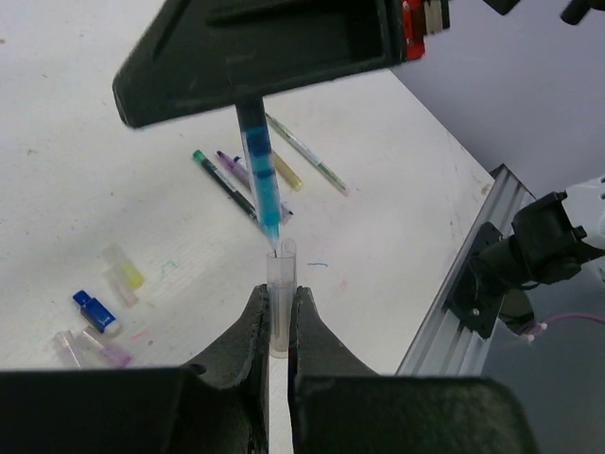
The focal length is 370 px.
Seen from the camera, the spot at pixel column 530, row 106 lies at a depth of 632 mm.
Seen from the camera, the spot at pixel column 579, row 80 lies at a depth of 578 mm.
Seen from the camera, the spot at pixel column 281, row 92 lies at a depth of 111 mm.
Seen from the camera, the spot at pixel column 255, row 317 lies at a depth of 108 mm.
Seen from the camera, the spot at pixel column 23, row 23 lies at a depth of 356 mm.
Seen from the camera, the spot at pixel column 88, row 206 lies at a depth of 305 mm.
